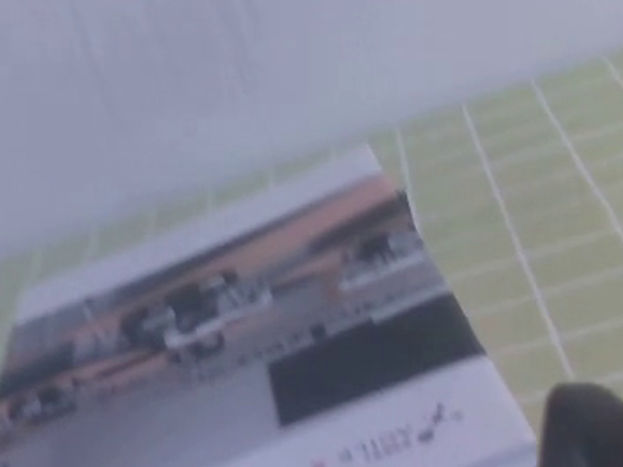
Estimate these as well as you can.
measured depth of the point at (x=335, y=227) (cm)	52.0
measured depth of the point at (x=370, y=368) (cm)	39.9
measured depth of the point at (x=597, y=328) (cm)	49.4
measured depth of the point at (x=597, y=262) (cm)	54.2
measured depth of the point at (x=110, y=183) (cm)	80.9
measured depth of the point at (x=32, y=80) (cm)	77.2
